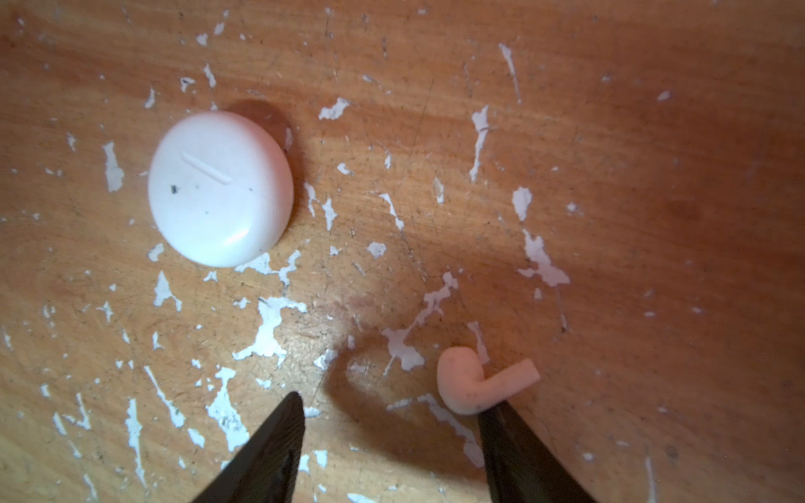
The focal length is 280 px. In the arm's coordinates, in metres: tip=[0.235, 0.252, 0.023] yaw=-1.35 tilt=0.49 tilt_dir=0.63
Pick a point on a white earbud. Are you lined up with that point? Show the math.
White earbud: at (468, 393)
Spot straight below the gripper: (394, 389)
Offset right in the image ≈ 0.026 m
Offset up in the image ≈ 0.005 m
Image right, in the arm's axes = (cos(yaw), sin(yaw)) = (cos(-1.35), sin(-1.35)) = (0.219, -0.976)
Image up, in the arm's axes = (-sin(yaw), cos(yaw)) = (0.976, 0.219)
Move = offset right * image right + offset up * image up = 0.026 * (0.219, -0.976) + 0.005 * (0.976, 0.219) = (0.011, -0.024) m
Target = tip + move = (0.235, 0.252) + (0.011, -0.024) = (0.246, 0.228) m
Length of the move = sqrt(0.011^2 + (-0.024)^2) = 0.026 m
Lined up (within 0.02 m)? 0.026 >= 0.02, so no
